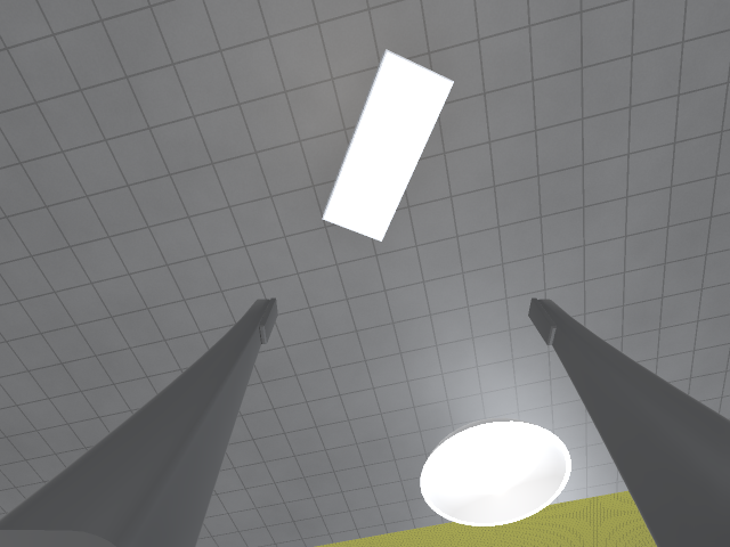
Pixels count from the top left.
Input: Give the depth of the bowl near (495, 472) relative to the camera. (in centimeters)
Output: 27.2 cm.
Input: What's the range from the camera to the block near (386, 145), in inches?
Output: 6.6 in.
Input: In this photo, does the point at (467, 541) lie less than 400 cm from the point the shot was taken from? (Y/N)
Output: Y.
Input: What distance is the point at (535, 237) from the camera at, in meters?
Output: 0.206 m.
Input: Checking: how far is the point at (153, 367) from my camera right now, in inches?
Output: 9.2 in.
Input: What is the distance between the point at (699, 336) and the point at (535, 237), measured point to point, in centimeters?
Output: 12.4 cm.
